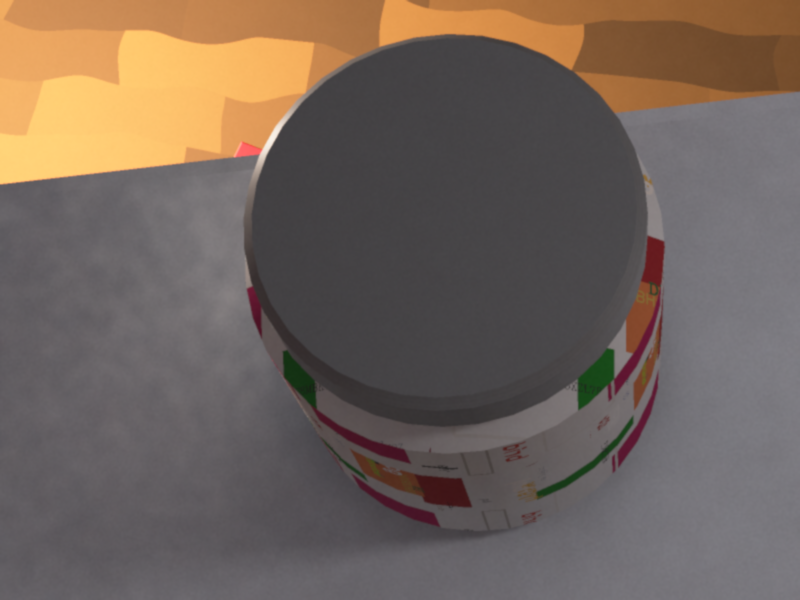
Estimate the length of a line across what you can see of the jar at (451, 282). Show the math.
Actual span ≈ 8.2 cm
Edges: (246, 282), (663, 282)
Span in the image = 663 − 246 = 417 px
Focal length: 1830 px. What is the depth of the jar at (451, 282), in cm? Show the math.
Distance = focal length × actual span / span in the image = 1830 × 8.2 / 417 = 36.0 cm
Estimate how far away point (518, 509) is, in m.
0.405
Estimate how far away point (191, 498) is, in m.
0.438
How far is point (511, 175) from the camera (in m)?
0.352
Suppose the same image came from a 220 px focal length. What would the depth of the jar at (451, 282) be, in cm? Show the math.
Distance = focal length × actual span / span in the image = 220 × 8.2 / 417 = 4.3 cm
